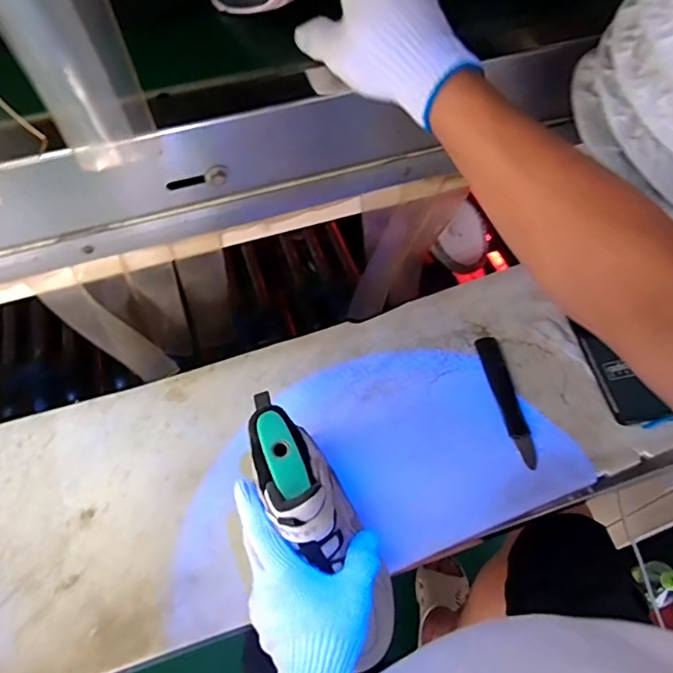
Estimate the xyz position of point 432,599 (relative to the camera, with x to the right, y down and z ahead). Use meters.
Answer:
(0.199, 0.546, 1.087)

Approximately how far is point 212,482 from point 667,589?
3.026 ft

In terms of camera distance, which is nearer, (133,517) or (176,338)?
(133,517)

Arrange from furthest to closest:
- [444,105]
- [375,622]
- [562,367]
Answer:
[562,367] > [375,622] > [444,105]

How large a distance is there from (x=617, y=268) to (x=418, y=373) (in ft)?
1.049

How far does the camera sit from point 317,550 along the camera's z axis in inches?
18.61

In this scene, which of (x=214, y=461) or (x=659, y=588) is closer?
(x=214, y=461)

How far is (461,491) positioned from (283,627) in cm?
24.7

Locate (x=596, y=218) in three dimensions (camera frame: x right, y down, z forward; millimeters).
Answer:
(180, -81, 362)

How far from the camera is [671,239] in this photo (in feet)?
1.161

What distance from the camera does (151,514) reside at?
569mm

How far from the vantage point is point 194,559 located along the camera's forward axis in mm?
542

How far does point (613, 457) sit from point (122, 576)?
548mm

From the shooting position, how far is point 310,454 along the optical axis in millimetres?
490

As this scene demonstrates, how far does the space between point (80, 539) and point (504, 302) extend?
57.7 cm

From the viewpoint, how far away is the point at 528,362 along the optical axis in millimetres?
657

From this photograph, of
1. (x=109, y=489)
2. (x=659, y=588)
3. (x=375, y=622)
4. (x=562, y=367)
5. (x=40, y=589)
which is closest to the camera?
(x=375, y=622)

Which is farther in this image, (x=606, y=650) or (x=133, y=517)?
(x=133, y=517)

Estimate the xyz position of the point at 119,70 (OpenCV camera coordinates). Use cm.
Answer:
(-13.9, -17.0, 33.5)

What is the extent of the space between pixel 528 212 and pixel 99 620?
1.766ft

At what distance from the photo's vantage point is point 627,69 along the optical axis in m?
0.392

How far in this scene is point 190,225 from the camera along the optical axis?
486 millimetres

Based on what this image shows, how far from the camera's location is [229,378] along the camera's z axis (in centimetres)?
65.4
